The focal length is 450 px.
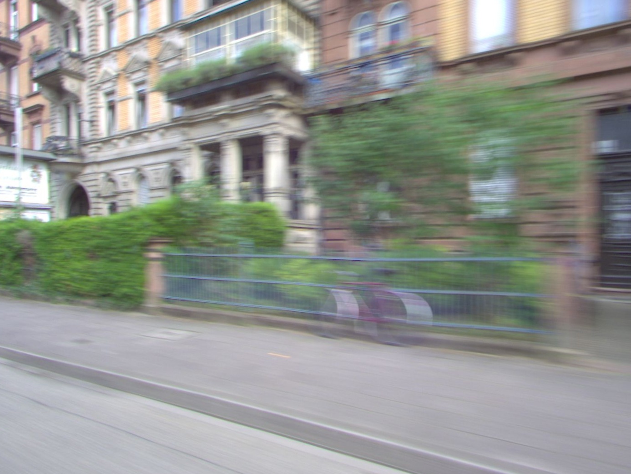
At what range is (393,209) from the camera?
21.1ft

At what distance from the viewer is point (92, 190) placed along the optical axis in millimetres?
21291

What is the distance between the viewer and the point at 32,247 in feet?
39.9

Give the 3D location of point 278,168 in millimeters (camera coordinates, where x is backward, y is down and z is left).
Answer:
(-12548, -1821, 1022)

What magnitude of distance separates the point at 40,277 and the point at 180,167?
7.27 meters

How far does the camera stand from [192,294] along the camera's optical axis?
9115 millimetres

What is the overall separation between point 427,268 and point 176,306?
15.9 feet

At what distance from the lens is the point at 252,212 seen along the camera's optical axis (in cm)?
1123

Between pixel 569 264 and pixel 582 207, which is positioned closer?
pixel 569 264

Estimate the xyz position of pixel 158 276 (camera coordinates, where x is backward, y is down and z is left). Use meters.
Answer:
(-9.02, 0.76, 3.10)

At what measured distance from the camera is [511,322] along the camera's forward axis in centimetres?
650

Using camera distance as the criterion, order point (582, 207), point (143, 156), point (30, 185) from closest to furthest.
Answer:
point (582, 207) < point (30, 185) < point (143, 156)

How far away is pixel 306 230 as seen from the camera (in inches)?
534

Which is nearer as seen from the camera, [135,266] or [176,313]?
[176,313]

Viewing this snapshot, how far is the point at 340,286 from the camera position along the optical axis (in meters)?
6.68

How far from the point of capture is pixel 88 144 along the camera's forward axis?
21505mm

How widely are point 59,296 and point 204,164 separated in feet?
24.6

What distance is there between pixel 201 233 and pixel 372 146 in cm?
377

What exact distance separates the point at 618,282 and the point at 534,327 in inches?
195

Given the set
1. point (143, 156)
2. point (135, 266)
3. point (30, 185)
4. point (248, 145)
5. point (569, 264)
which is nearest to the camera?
point (569, 264)

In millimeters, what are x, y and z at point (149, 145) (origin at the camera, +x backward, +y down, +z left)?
(-18935, -3627, 6838)

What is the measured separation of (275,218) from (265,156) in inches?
174
